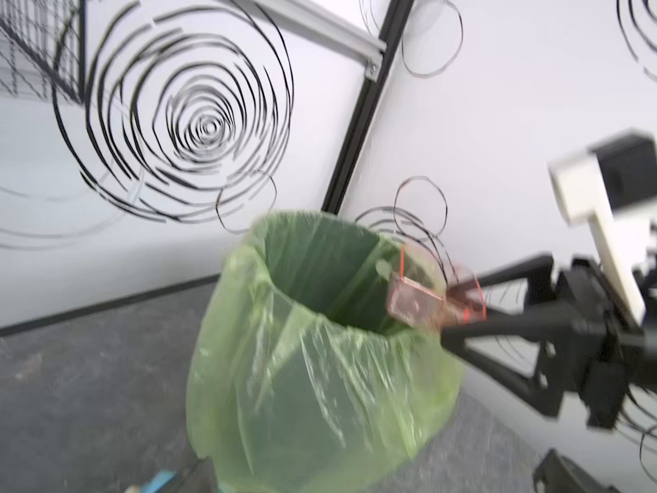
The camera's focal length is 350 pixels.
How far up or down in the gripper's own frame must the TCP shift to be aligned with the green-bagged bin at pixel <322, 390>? down: 8.9 centimetres
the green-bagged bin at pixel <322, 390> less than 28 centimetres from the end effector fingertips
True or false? true
